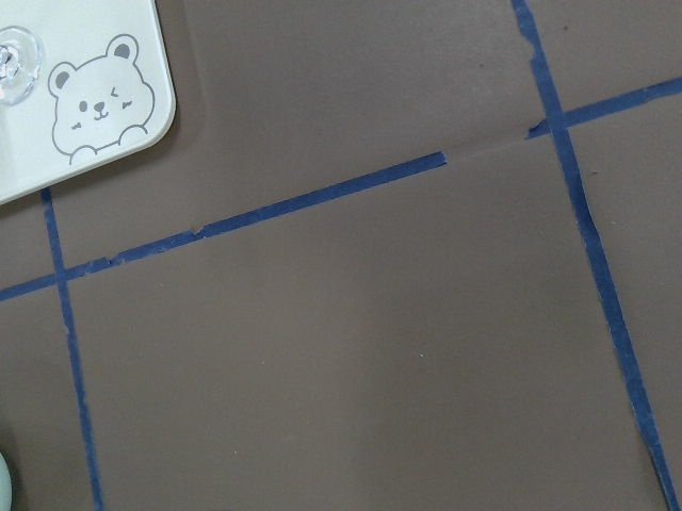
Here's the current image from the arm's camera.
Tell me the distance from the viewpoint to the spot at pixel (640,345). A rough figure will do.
12 inches
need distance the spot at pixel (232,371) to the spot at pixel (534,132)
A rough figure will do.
10 inches
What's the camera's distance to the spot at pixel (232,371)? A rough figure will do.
14 inches
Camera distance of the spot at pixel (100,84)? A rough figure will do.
16 inches
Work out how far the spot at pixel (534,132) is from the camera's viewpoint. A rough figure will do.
12 inches
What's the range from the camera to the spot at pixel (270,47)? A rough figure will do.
15 inches
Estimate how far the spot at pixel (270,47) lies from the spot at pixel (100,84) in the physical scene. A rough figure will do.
6 inches
